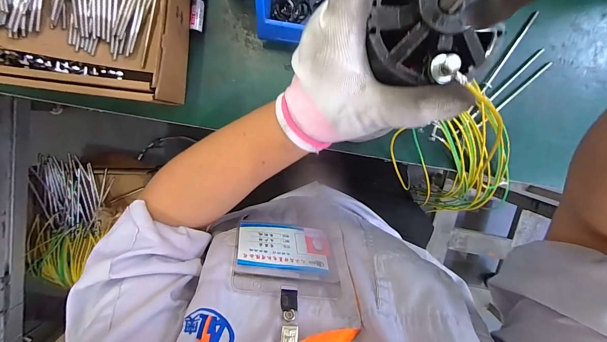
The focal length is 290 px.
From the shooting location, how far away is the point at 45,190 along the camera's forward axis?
0.613 metres

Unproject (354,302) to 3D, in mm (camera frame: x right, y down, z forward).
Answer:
(45, 116, 254)

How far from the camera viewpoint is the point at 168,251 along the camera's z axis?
0.249 m

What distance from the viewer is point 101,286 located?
9.57 inches

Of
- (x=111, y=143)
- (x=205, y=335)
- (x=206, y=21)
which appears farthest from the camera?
(x=111, y=143)

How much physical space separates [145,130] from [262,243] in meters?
1.083

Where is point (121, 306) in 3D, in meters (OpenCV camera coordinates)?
(-0.140, 0.104, 0.221)

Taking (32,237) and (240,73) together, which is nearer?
(240,73)

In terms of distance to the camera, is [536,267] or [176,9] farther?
[176,9]

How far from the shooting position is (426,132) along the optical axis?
14.66 inches

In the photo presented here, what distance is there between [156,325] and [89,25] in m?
0.329

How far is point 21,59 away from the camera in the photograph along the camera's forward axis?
1.092ft

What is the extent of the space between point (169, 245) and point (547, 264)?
11.74 inches

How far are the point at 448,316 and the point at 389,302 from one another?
1.70 inches

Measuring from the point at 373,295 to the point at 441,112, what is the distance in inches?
6.27

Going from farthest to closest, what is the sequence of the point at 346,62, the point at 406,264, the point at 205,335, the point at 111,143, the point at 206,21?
1. the point at 111,143
2. the point at 206,21
3. the point at 406,264
4. the point at 205,335
5. the point at 346,62

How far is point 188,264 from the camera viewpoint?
0.835 ft

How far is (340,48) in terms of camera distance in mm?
161

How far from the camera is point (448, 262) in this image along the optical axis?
3.619 ft

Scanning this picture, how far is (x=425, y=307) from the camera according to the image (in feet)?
0.724

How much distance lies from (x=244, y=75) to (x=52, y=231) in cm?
60.3

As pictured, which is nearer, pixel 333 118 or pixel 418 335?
pixel 333 118

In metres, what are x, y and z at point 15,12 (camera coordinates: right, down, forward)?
(-0.319, -0.175, 0.318)
